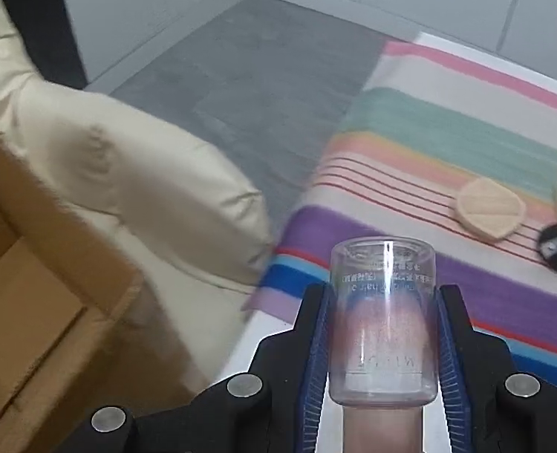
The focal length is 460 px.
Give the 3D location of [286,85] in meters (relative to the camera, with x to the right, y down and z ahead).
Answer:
(0.014, -0.388, 1.221)

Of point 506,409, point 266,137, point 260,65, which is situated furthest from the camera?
point 260,65

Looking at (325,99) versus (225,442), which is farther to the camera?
(325,99)

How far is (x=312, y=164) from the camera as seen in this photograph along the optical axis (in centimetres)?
106.0

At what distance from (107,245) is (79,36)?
3.491 feet

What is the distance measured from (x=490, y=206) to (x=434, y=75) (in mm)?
218

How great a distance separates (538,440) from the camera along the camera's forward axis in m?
0.058

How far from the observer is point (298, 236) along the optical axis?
0.398 meters

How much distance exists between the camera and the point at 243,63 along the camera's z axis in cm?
128.4

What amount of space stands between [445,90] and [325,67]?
32.08 inches

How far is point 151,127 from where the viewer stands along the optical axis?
14.87 inches

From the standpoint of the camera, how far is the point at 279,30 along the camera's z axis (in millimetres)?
1379

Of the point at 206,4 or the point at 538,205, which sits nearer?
the point at 538,205

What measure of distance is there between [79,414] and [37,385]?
0.246m

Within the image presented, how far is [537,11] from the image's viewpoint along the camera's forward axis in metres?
0.989

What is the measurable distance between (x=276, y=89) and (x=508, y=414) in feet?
3.990

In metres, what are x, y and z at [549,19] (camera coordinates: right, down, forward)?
(0.718, -0.562, 0.982)

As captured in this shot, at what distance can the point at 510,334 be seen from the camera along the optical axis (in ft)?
1.092

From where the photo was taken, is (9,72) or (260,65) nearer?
(9,72)

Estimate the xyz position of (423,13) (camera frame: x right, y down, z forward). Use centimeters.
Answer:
(42.0, -64.4, 121.9)

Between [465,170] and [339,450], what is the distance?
0.977 feet

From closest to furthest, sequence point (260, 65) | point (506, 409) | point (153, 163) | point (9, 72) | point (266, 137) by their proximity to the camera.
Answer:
point (506, 409) → point (153, 163) → point (9, 72) → point (266, 137) → point (260, 65)

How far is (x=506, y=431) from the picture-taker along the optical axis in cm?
6.6
